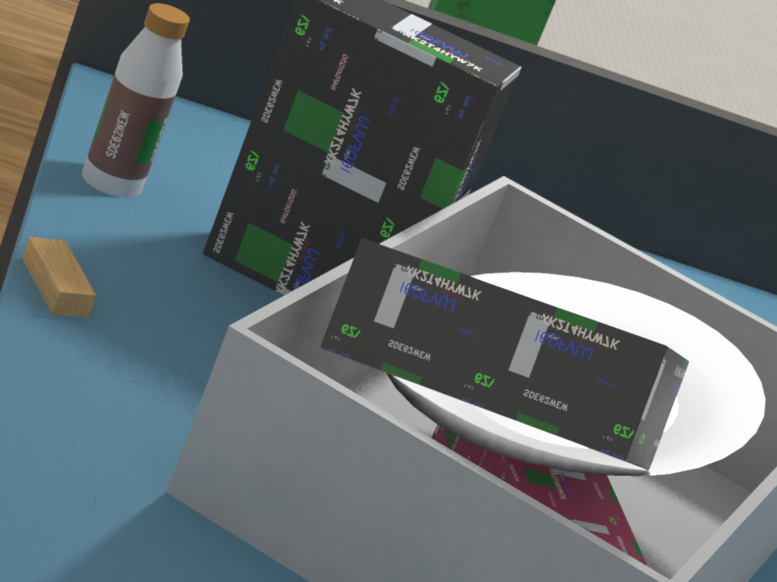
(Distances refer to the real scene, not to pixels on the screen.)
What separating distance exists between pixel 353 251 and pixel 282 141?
3.62 inches

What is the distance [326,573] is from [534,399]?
0.159m

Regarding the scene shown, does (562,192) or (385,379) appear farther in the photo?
(562,192)

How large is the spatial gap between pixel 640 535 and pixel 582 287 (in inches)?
6.83

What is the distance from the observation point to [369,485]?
4.561 feet

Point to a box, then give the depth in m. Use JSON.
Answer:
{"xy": [355, 139], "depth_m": 1.676}

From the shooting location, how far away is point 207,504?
144.4 centimetres

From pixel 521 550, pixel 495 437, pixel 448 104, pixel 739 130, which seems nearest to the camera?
pixel 521 550

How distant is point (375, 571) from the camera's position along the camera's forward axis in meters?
1.404

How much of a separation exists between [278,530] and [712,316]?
16.38 inches

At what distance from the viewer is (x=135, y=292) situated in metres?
1.660

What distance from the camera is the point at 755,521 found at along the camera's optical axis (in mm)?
1474

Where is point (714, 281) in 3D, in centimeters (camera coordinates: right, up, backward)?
(27.3, 0.8, -203.7)

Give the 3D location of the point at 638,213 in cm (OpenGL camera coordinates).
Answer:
(20.8, 6.5, -202.5)

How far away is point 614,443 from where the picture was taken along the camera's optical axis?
139.0 cm

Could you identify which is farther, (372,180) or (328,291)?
(372,180)

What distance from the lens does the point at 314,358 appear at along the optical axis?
5.083 ft

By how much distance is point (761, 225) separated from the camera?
2030 mm
